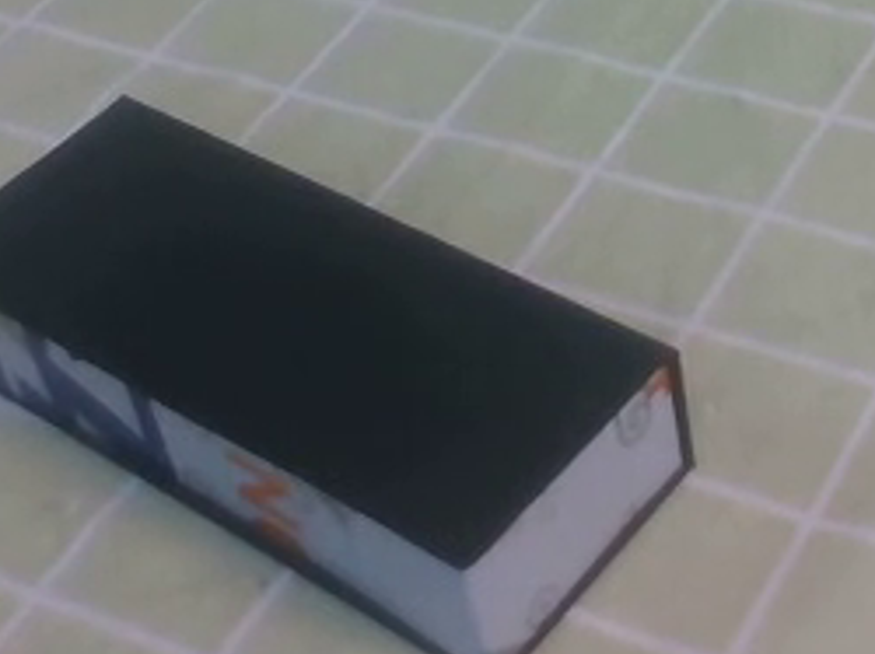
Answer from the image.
Measure the width of the case from the image. Answer in inches. A rough figure will do.

Approx. 3 inches.

What is the depth value of the case (inches)? A rough figure will do.

Approx. 17 inches.

